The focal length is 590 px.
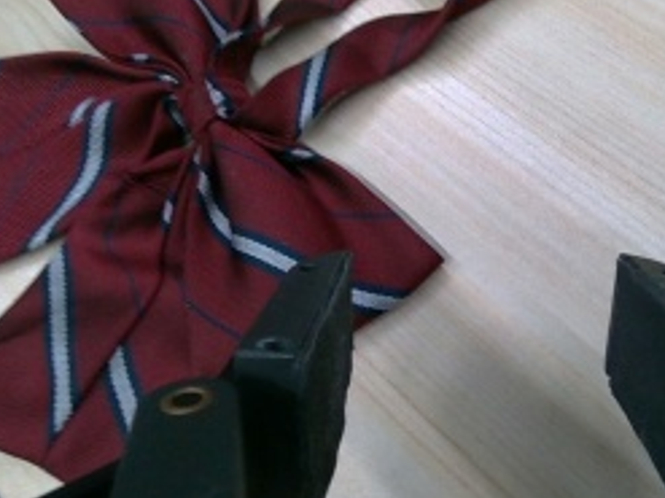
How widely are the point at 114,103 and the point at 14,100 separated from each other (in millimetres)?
34

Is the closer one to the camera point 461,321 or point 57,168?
point 461,321

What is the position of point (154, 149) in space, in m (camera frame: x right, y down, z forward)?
(-0.044, -0.025, 0.157)

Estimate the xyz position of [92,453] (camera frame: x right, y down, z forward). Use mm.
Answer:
(-53, 46, 141)

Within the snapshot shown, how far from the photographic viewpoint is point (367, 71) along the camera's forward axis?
0.488ft

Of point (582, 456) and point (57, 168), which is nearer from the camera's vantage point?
point (582, 456)

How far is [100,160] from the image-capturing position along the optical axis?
0.528 feet

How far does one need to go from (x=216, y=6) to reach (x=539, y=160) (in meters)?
0.100

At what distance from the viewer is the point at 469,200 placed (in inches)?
5.35

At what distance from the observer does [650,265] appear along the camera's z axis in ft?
0.282

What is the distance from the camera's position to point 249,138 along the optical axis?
0.147m

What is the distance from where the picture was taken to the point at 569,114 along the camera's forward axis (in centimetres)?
13.5

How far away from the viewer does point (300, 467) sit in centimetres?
7.1

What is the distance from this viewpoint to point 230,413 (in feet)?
0.215

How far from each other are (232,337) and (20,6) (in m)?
0.136

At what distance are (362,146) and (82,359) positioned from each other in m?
0.084

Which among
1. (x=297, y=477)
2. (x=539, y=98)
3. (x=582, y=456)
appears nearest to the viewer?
(x=297, y=477)

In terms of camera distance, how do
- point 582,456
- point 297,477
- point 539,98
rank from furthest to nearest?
1. point 539,98
2. point 582,456
3. point 297,477

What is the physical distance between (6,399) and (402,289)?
0.097 m

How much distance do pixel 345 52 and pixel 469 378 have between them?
0.085m

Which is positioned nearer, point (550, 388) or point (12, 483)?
point (550, 388)

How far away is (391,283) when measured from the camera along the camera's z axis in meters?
0.132

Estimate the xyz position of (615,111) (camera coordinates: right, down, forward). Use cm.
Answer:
(6.8, -3.3, 13.2)
